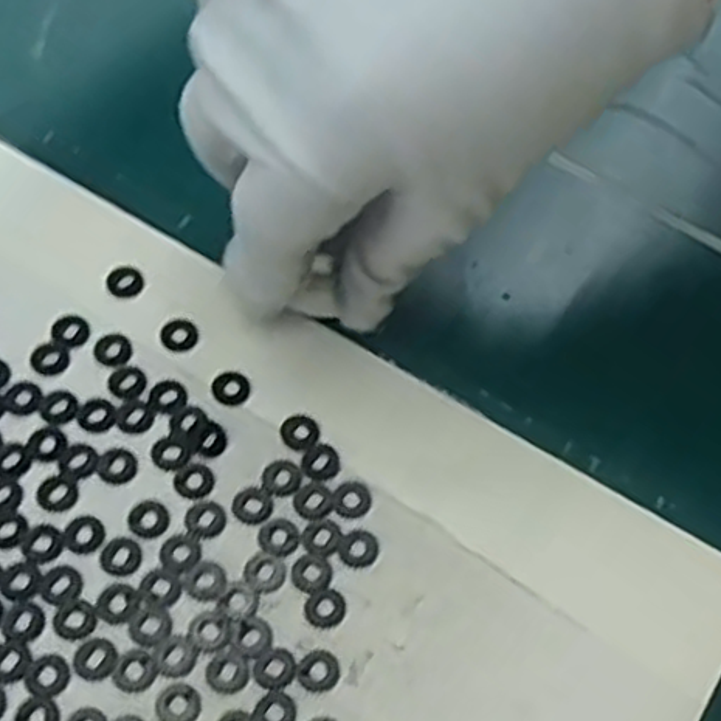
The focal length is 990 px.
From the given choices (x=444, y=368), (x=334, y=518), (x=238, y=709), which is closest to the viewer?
(x=238, y=709)

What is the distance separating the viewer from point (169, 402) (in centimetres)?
28.1

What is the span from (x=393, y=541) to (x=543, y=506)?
43 mm

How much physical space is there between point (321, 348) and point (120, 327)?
58 mm

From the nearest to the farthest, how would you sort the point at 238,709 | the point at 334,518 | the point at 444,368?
the point at 238,709 < the point at 334,518 < the point at 444,368

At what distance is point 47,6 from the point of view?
362mm

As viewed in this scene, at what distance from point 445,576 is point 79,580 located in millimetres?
93

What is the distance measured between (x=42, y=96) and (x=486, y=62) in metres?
0.186

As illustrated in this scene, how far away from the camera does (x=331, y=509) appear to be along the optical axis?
0.264 metres

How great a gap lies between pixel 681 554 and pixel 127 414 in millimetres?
156

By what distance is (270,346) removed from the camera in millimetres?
290

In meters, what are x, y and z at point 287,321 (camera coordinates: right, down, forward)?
(-0.021, -0.011, 0.293)

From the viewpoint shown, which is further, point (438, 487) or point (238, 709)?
point (438, 487)

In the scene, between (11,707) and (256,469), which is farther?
(256,469)

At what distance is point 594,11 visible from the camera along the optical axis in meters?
0.205

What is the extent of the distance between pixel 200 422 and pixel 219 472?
0.052ft

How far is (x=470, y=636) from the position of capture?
0.246 metres

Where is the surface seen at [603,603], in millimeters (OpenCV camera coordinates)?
(64, 64, 252)

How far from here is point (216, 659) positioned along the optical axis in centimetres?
24.4

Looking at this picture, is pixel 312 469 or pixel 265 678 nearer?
pixel 265 678

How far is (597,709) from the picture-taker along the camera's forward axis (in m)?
0.239

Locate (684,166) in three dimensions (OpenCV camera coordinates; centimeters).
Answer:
(10.7, -6.4, 32.9)

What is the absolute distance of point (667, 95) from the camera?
344 mm
